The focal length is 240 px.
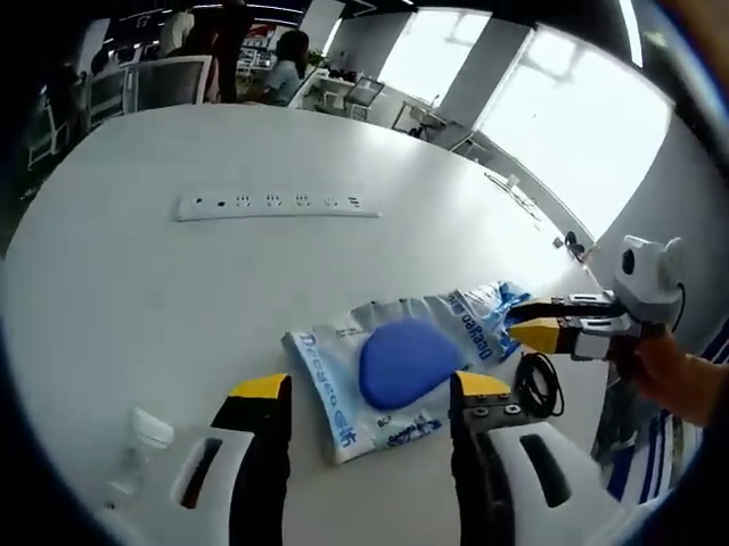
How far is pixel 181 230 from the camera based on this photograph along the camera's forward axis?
204mm

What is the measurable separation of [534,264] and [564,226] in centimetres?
168.9

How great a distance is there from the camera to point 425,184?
0.555 meters

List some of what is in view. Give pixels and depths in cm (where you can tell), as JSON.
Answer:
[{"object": "coiled black cable", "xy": [538, 385]}, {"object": "blue floral tissue pack", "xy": [508, 299]}, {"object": "clear plastic bottle", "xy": [139, 440]}, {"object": "white power strip", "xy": [277, 206], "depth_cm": 29.1}, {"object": "white round table", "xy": [171, 296], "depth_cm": 15.9}]

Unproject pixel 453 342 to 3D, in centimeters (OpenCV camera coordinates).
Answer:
(8.9, 7.8, 24.2)

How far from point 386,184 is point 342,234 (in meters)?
0.214

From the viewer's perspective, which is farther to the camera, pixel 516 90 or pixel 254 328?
pixel 516 90

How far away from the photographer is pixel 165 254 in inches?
7.03

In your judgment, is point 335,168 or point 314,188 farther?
point 335,168

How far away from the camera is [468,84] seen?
202.6cm

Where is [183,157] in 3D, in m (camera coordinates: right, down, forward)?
(-0.320, -0.194, 0.283)

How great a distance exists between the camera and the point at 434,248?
0.371m

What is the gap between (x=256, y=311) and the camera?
19.2 cm

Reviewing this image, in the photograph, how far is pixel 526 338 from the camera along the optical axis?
6.74 inches

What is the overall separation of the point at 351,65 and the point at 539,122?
13.711 ft

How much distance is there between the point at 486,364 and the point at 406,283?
0.144 meters

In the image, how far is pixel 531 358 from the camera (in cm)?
27.7
